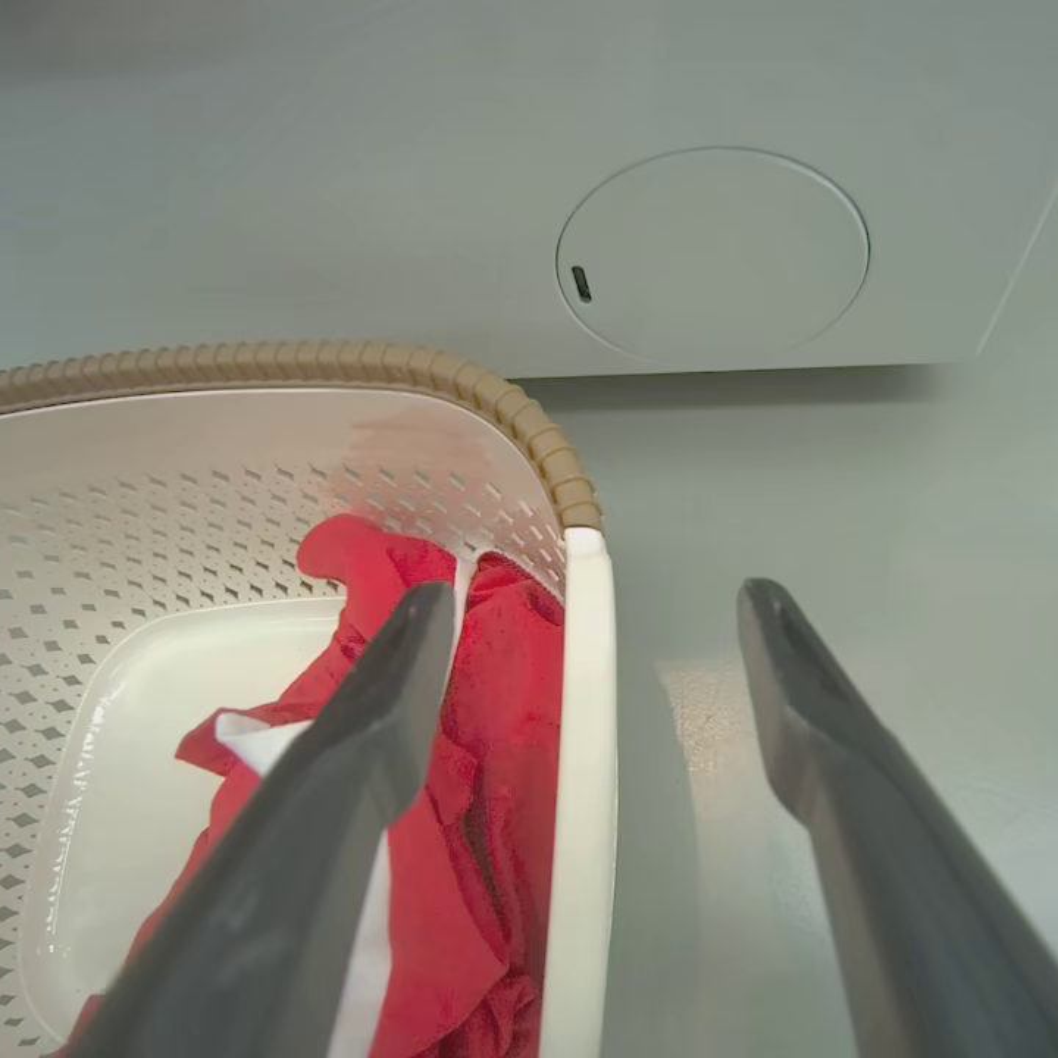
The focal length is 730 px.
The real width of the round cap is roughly 10.9 centimetres.
